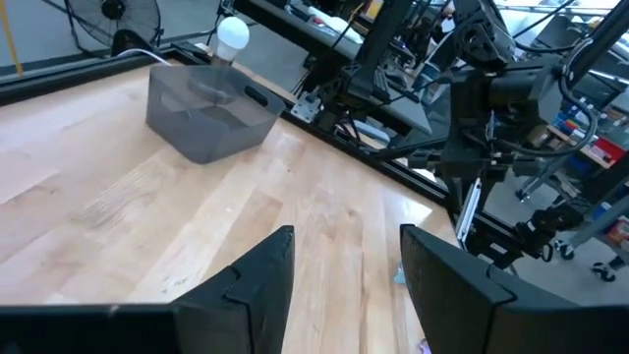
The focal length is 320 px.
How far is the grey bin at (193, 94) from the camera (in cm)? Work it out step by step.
Real size ≈ 20.8 cm
Edges: (146, 114), (278, 114)
Apparent size = 278 − 146 = 132 px
Distance = focal length × real size ÷ apparent size = 320 × 20.8 ÷ 132 = 50.4 cm
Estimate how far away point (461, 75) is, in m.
0.438
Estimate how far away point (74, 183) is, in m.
0.335
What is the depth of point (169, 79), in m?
0.465
